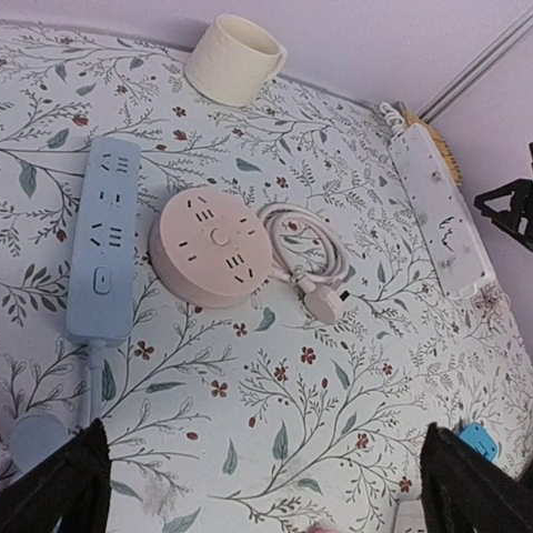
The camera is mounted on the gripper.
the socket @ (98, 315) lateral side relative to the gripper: Left
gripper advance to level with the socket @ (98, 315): 122 mm
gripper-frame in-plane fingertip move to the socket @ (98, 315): Left 105 mm, then down 39 mm
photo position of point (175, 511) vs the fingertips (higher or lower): Lower
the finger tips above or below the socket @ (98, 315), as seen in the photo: Below
